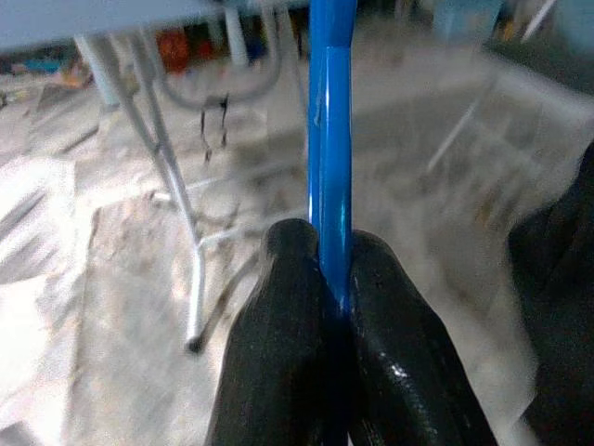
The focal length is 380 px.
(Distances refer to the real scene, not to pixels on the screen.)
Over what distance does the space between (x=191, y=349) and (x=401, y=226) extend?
2.055 ft

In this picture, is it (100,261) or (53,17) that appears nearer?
(53,17)

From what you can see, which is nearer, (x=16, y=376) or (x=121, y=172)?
(x=16, y=376)

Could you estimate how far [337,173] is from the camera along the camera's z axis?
78mm

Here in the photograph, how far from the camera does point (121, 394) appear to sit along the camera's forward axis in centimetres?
77.2

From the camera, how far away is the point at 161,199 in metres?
1.186

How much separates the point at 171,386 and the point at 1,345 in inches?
17.30

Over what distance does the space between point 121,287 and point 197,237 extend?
27.7 cm

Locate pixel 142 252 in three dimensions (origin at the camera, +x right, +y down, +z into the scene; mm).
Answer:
(-436, 82, 1036)

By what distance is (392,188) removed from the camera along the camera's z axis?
1166 millimetres

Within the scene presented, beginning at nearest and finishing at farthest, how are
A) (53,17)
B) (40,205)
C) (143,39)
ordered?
(53,17)
(143,39)
(40,205)

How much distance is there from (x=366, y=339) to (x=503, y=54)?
1.050 metres

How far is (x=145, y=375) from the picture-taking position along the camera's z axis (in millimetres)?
795

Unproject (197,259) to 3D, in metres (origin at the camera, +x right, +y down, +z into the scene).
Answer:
(-0.236, 0.086, 0.862)

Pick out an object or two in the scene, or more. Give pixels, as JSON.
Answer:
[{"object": "blue hanger", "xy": [330, 138]}]

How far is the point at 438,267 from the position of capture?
0.938 meters

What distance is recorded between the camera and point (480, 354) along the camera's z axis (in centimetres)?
78.3

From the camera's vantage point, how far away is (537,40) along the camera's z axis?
0.928m
